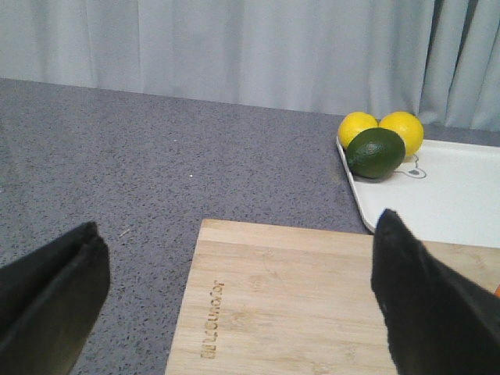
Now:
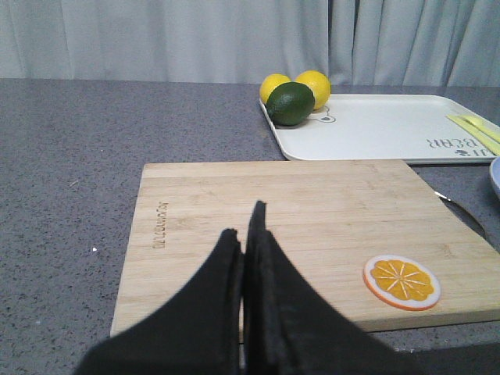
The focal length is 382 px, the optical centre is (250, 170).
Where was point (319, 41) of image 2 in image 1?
[413, 74]
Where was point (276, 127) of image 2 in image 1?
[355, 179]
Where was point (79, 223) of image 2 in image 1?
[122, 293]
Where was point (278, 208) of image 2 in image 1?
[358, 314]
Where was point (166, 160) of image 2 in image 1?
[227, 212]
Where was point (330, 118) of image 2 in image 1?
[420, 172]
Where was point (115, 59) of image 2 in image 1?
[185, 76]
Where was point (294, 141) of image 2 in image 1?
[377, 202]
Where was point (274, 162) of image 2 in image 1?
[353, 236]
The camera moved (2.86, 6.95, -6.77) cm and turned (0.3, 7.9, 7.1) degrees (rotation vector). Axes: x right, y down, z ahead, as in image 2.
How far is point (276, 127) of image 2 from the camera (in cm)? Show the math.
Same point in image 1: (355, 179)
Lens distortion: small
With the camera's turn undone = (355, 179) rotated by (-0.3, -7.9, -7.1) degrees = (301, 171)
Shift in y = 171 − 127 = 44 px
Pixels from centre = 171 − 170 = 1 px
Depth = (focal length × move down − pixels from centre × move ahead) ÷ shift = (382 × 6.95 − 1 × (-6.77)) ÷ 44 = (2654.9 − (-6.77)) ÷ 44 = 2661.67 ÷ 44 = 60.5 cm
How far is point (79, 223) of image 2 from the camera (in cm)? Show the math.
Same point in image 1: (122, 293)
Lens distortion: small
With the camera's turn undone = (122, 293) rotated by (-0.3, -7.9, -7.1) degrees = (78, 321)
Shift in y = 321 − 223 = 98 px
Pixels from centre = 321 − 170 = 151 px
Depth = (focal length × move down − pixels from centre × move ahead) ÷ shift = (382 × 6.95 − 151 × (-6.77)) ÷ 98 = (2654.9 − (-1022.27)) ÷ 98 = 3677.17 ÷ 98 = 37.5 cm
